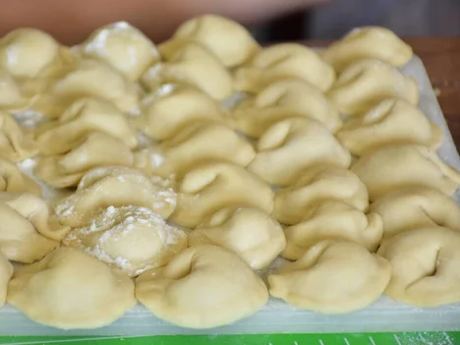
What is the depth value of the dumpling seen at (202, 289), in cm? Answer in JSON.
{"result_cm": 56.3}

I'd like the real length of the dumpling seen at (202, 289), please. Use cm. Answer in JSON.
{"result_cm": 6.3}

